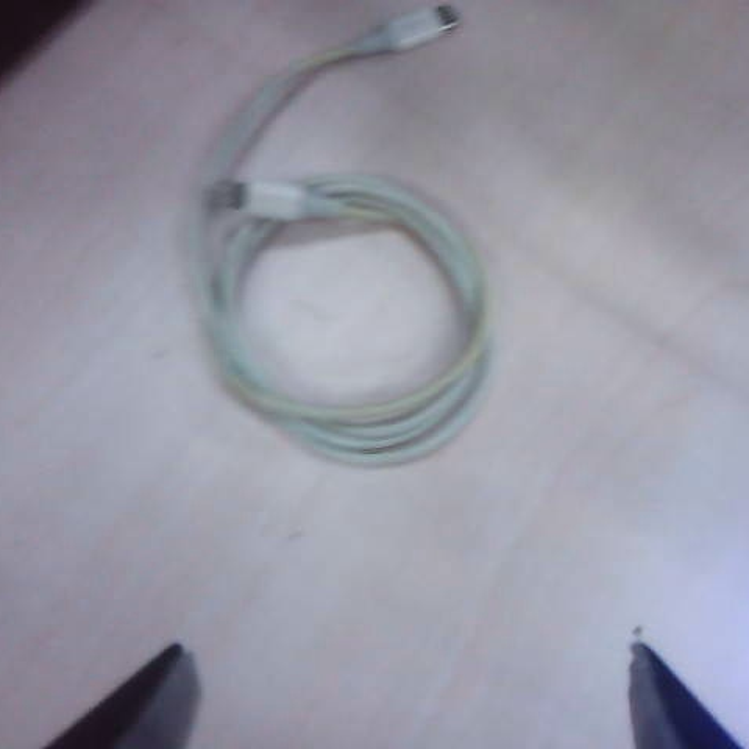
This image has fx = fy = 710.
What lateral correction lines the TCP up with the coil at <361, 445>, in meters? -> Estimate: 0.024 m left.
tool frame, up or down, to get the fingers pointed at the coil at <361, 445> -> Shift down.
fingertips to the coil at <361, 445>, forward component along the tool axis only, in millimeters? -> The coil at <361, 445> is 97 mm ahead.
